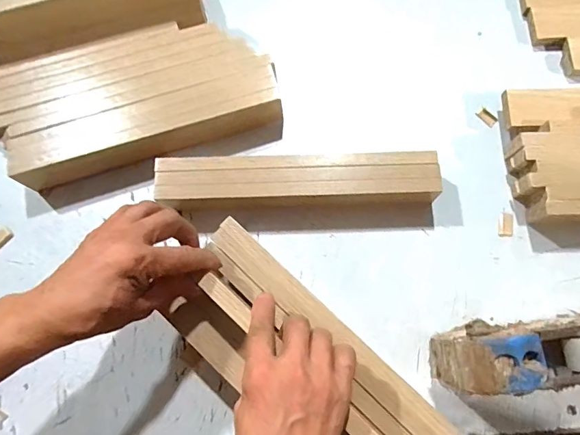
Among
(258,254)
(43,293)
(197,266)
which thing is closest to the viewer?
(43,293)

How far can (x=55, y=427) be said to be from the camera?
0.445 meters

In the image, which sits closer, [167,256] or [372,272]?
[167,256]

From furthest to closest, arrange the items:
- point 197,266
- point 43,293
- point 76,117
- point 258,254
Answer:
1. point 76,117
2. point 258,254
3. point 197,266
4. point 43,293

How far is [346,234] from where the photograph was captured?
47.7cm

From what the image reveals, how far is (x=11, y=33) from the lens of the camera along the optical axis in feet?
1.680

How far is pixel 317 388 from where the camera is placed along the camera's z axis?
0.993ft

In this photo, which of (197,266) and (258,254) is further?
(258,254)

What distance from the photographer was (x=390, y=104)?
52.4 centimetres

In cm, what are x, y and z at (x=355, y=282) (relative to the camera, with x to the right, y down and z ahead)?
(7.3, 7.2, 46.6)

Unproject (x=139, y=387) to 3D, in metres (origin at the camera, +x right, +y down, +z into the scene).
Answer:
(-0.156, 0.178, 0.449)

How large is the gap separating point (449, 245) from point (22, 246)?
1.602ft

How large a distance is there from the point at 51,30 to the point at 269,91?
270 millimetres

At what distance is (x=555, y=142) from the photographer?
43.6 cm

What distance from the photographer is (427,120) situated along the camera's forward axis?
0.516 meters

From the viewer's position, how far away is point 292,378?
11.68 inches

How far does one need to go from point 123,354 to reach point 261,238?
192 millimetres

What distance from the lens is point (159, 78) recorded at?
0.493 meters

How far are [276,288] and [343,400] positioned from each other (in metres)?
0.134

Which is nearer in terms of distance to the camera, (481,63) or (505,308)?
(505,308)

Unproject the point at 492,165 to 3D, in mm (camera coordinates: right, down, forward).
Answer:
(238, -62, 483)

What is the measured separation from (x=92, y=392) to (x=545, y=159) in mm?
536

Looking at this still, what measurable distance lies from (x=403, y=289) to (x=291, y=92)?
263mm
